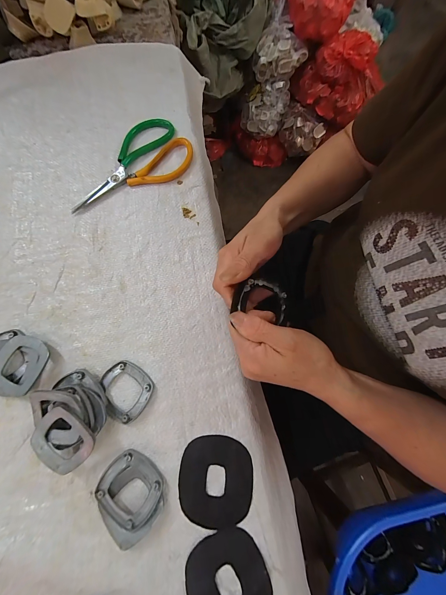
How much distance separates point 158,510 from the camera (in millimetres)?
271

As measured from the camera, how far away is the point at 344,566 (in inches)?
13.75

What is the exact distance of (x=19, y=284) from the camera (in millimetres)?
317

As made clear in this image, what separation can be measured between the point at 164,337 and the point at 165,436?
10.9 centimetres

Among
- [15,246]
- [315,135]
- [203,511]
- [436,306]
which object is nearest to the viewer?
[436,306]

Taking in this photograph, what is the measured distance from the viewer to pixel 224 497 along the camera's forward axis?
277 millimetres

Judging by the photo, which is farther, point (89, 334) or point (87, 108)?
point (87, 108)

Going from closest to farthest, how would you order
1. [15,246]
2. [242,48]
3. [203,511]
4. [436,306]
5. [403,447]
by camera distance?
[436,306]
[403,447]
[203,511]
[15,246]
[242,48]

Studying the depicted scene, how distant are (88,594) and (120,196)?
0.440m

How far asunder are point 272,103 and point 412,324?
111.3 cm

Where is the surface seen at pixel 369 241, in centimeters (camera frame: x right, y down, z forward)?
(15.2, -6.1, 24.9)

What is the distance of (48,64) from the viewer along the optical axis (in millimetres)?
361

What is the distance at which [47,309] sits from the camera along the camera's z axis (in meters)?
0.313

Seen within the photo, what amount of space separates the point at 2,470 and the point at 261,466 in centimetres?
28.4

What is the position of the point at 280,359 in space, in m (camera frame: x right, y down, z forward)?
(0.046, 0.048, 0.206)

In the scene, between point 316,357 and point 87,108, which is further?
point 87,108

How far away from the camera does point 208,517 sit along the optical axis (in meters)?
0.277

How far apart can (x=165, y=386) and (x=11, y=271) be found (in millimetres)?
260

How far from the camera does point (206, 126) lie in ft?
3.434

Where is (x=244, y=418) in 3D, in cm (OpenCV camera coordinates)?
(2.4, 13.4, 29.3)

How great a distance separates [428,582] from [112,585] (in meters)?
0.616

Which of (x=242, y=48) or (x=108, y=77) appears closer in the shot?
(x=108, y=77)

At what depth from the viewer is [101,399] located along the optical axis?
0.284 metres
